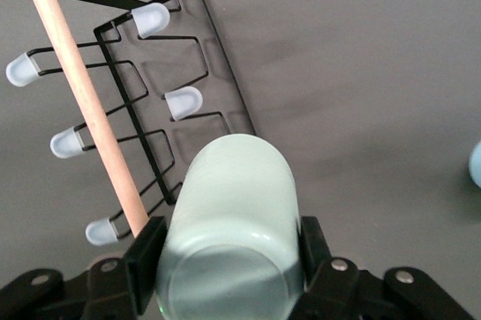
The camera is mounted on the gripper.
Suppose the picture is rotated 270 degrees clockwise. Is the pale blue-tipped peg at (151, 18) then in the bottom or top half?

Bottom.

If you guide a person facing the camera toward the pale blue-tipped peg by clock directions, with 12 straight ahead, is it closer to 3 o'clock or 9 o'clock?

3 o'clock.

